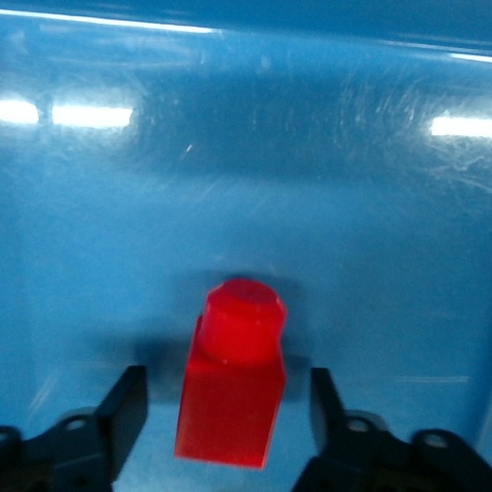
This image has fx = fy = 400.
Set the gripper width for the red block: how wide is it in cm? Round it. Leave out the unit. 3
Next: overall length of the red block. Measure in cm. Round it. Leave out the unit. 6
